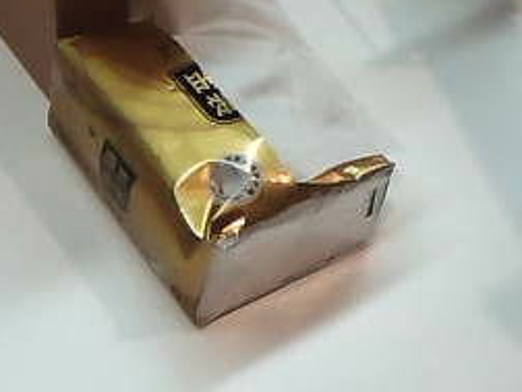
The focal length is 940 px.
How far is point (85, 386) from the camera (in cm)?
37.3
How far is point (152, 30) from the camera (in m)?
0.433
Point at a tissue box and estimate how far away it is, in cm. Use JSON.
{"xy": [228, 227], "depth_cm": 37.0}
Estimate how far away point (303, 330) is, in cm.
41.0
